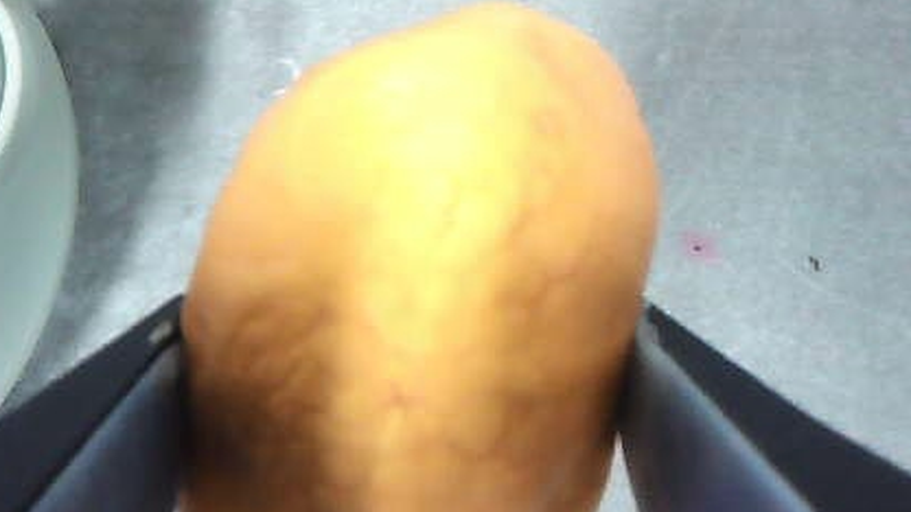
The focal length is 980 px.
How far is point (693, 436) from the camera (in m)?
0.101
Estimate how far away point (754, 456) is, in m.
0.090
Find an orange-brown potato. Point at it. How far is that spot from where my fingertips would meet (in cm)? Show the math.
Where the fingertips would meet: at (406, 320), depth ≈ 13.4 cm
Orange-brown potato: at (423, 287), depth ≈ 9.6 cm
Forward = object depth − fingertip depth = 9.6 − 13.4 = -3.8 cm
Right of the fingertips ≈ 0.2 cm
Down from the fingertips ≈ -1.1 cm
Straight-line distance = √(forward² + right² + down²) = √((-3.8)² + 0.2² + (-1.1)²) = 4.0 cm
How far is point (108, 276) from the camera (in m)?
0.360
